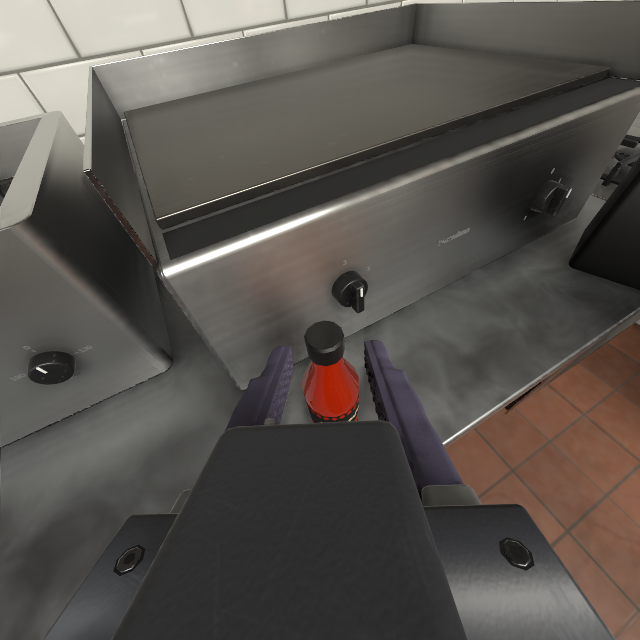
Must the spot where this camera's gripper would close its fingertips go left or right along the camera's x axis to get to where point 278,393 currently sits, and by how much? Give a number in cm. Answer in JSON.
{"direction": "left", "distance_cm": 2.3}

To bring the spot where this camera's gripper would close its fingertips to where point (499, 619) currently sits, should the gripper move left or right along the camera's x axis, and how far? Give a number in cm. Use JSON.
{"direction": "right", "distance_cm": 2.0}

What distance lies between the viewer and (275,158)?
0.245m

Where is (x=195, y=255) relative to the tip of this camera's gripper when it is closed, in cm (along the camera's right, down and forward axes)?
(-8.8, -6.5, 1.7)

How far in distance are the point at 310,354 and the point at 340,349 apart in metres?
0.018

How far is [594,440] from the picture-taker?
1.033 meters

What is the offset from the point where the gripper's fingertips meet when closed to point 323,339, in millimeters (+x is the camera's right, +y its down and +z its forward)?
(-3, -10, -7)

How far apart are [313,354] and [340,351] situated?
0.053ft

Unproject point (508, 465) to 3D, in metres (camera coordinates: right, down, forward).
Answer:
(0.689, 0.532, 1.008)

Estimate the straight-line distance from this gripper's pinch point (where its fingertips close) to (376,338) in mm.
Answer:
176

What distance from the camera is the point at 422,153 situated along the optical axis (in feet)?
0.807

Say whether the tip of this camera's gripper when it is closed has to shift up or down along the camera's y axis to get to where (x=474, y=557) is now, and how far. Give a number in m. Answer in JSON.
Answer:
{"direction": "down", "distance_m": 0.018}

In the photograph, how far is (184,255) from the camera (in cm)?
18.4

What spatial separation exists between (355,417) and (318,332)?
0.366 ft

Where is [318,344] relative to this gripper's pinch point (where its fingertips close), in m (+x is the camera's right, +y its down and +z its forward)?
(-0.006, -0.008, -0.009)

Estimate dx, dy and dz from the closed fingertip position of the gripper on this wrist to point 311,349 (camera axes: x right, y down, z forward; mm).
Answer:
(-10, -5, -9)

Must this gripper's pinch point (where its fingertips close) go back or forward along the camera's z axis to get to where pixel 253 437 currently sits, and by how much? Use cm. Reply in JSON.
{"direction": "back", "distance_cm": 12.1}

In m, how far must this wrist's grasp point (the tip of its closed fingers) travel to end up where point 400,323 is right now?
0.200

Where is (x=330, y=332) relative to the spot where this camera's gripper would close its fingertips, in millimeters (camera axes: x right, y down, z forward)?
(1, -14, -4)

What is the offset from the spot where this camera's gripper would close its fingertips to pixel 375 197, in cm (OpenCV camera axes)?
(3.9, -11.9, 5.2)
